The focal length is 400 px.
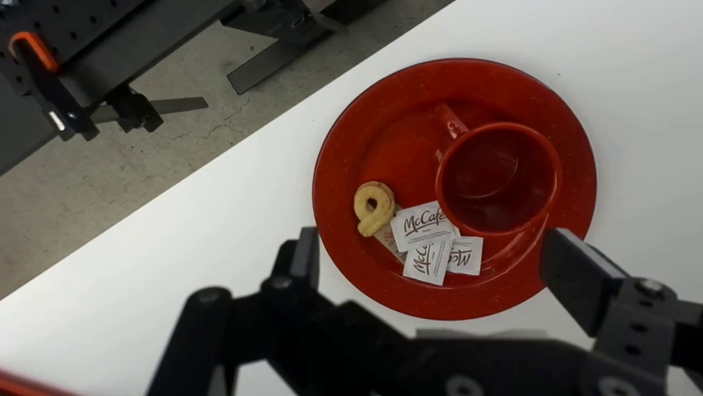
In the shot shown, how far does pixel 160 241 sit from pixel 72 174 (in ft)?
4.358

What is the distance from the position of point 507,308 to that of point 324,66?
110.6cm

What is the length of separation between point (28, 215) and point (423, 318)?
1768 millimetres

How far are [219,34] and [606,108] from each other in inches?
48.22

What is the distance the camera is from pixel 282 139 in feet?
1.382

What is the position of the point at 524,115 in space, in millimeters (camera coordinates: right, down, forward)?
(162, -79, 379)

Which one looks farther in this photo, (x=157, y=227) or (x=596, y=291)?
(x=157, y=227)

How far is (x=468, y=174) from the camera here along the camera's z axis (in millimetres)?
406

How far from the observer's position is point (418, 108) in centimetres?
39.2

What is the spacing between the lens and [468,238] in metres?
0.426

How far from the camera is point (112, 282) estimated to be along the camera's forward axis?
509 millimetres

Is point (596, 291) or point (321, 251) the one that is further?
point (321, 251)

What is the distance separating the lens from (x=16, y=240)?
1.621 meters

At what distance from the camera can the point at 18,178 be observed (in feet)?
5.069

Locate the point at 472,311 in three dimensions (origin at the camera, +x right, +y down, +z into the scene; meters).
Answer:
(0.131, 0.122, 0.442)

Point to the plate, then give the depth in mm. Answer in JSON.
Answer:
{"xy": [450, 303], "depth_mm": 443}

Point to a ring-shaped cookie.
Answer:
[373,205]

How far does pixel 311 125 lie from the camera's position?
41.3 centimetres

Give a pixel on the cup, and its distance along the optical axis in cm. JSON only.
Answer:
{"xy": [499, 179], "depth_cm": 40.3}

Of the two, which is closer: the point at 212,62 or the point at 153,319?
the point at 153,319
